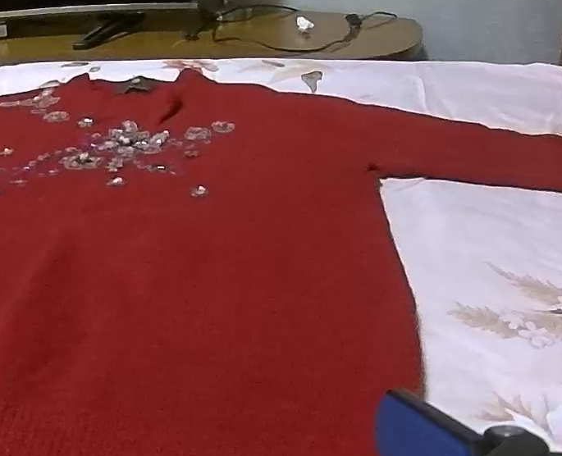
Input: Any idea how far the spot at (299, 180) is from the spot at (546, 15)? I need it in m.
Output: That's roughly 1.422m.
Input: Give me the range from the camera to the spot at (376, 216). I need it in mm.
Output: About 427mm.
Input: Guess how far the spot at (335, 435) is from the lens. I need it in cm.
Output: Depth: 26.1cm.
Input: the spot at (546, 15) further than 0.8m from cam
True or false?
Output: True.
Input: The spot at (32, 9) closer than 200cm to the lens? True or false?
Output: True.
